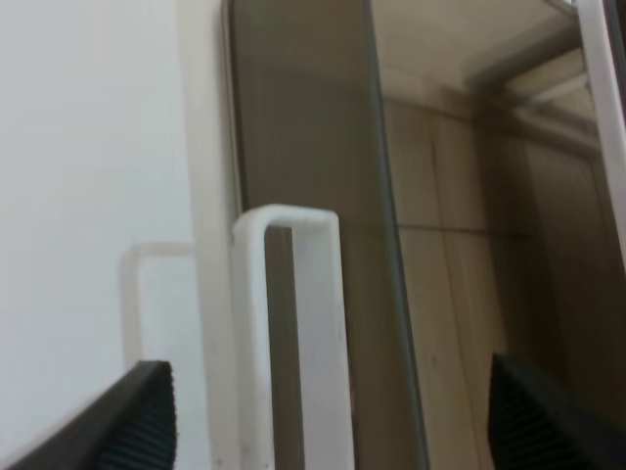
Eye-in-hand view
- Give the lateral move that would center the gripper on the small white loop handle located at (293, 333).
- left 0.8 centimetres
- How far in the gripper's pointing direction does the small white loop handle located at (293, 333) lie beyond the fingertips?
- approx. 12.9 centimetres
